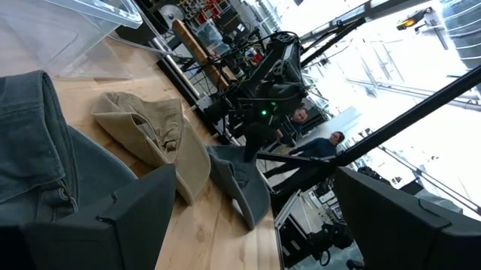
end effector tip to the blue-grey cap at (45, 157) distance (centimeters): 19.8
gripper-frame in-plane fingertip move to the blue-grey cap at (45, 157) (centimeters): 17.6 to the left / 2.9 down
